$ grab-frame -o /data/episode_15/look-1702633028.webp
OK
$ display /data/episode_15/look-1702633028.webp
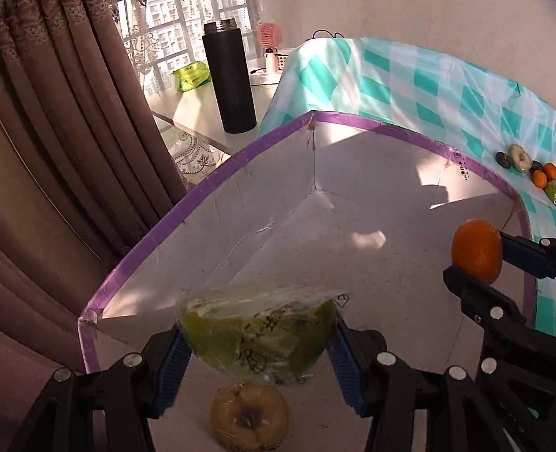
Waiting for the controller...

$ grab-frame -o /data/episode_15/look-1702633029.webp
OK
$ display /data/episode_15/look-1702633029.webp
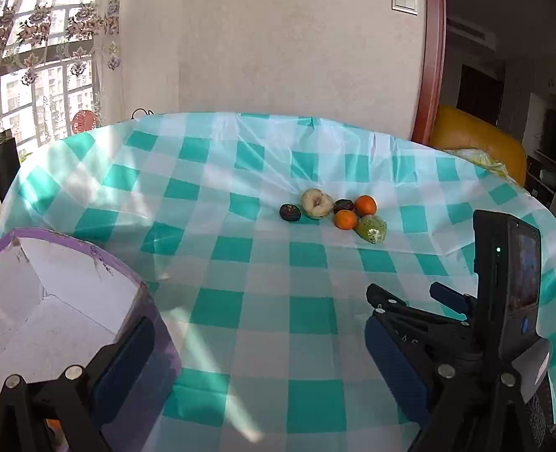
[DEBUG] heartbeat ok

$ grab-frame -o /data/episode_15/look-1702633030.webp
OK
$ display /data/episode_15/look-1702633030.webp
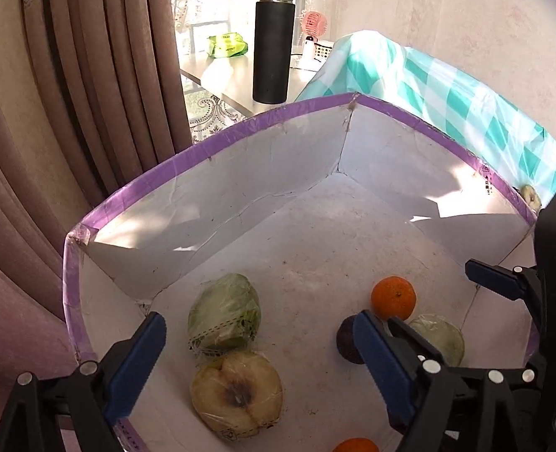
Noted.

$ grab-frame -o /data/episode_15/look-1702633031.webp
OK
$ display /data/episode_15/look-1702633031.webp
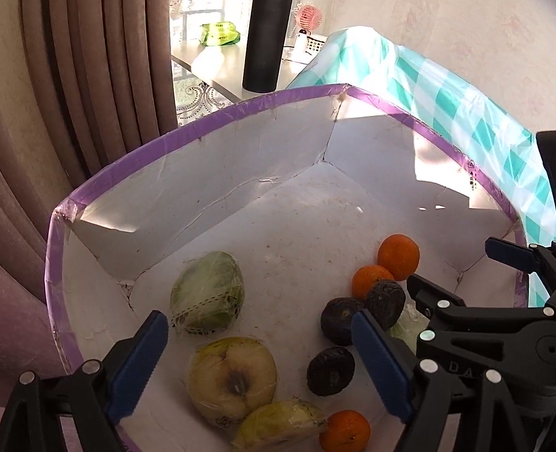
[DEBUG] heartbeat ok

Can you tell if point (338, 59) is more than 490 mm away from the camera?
No
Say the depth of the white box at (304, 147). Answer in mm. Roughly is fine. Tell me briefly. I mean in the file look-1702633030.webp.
Close to 257 mm.
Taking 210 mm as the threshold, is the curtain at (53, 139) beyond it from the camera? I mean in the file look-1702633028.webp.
Yes
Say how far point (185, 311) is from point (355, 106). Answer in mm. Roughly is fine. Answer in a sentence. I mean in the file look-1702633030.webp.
The distance is about 277 mm.
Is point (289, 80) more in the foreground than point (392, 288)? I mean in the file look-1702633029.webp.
No
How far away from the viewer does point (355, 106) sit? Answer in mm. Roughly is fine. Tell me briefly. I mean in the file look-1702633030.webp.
Depth: 260 mm.
